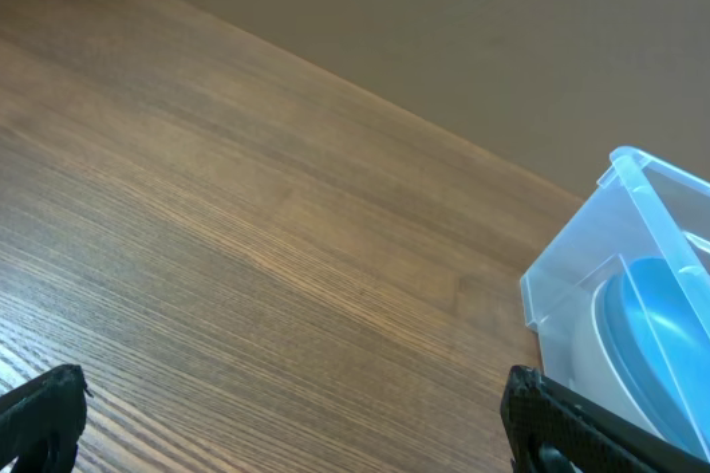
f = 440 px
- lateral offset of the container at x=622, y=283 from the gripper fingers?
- Around 20.7 centimetres right.
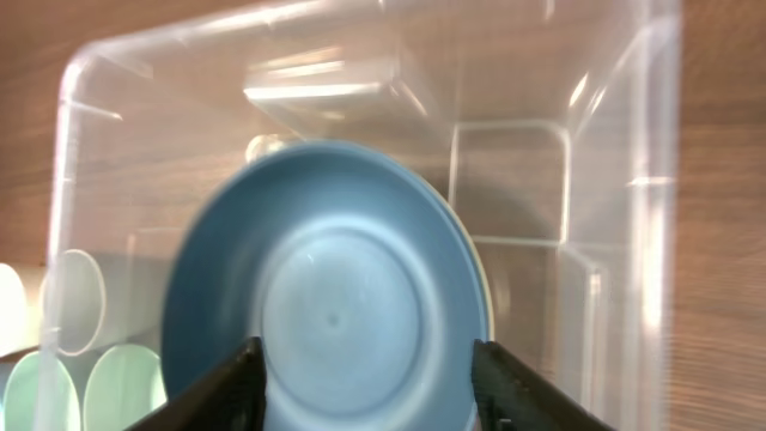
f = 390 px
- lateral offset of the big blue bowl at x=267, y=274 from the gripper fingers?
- Around 8.2 centimetres left.
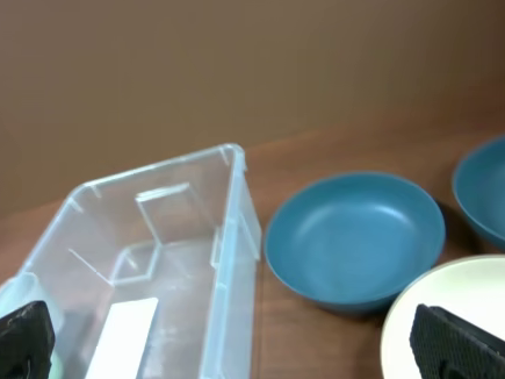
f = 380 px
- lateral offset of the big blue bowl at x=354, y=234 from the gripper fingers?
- Around 14.3 centimetres right.
